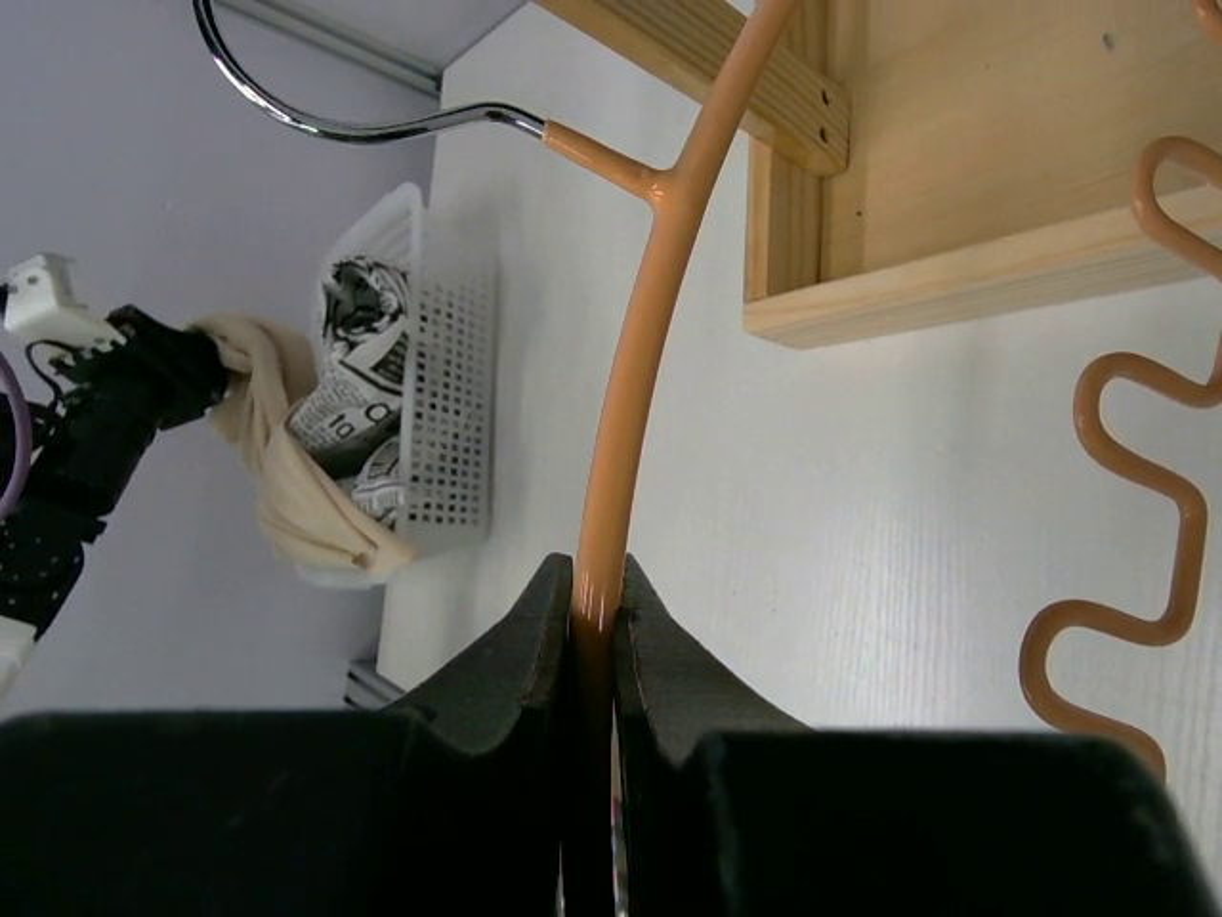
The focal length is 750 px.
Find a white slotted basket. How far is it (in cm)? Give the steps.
Location: (451, 381)
Endpoints: (389, 194), (484, 535)
Size in pixels = sqrt((484 - 389)**2 + (535 - 194)**2) = 354 px
Physical size ~ 31.8 cm
Distance = focal length * physical size / size in pixels = 750 * 31.8 / 354 = 67.4 cm
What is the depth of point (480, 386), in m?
0.674
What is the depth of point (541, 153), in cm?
68.0
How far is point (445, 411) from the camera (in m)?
0.635
